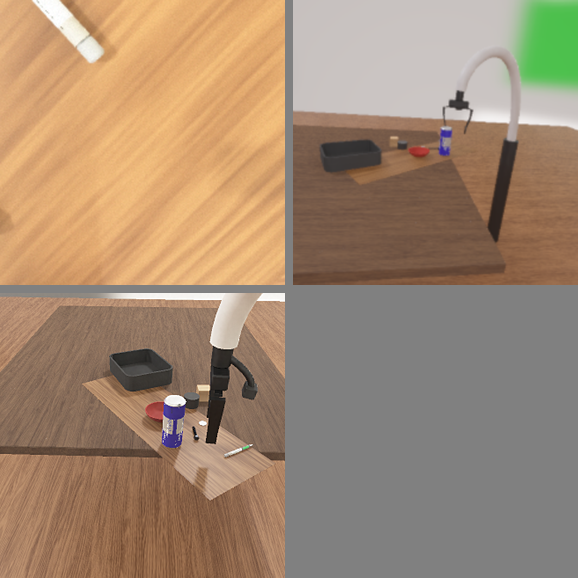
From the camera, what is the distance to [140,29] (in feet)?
0.612

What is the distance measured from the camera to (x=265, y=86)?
0.626ft

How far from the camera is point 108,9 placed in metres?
0.185

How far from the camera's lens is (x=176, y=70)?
191 mm

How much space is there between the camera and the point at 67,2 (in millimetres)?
185

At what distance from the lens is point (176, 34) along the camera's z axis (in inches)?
7.34
